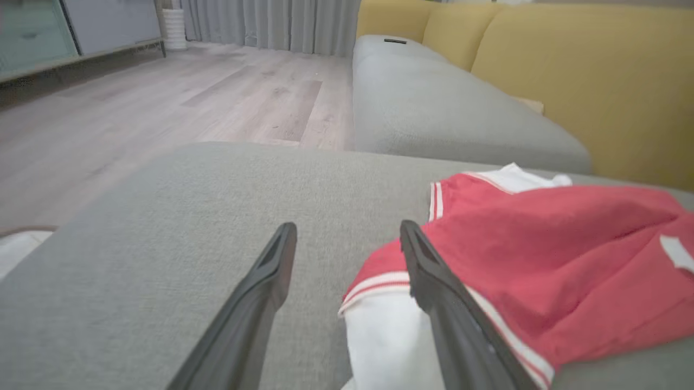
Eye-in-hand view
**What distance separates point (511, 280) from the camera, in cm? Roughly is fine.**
About 19 cm

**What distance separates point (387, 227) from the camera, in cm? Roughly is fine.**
About 25 cm

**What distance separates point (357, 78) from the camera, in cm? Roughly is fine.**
About 133 cm

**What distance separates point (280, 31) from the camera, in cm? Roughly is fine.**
About 321 cm

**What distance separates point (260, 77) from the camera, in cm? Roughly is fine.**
About 212 cm

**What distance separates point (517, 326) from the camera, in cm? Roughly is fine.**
About 16 cm

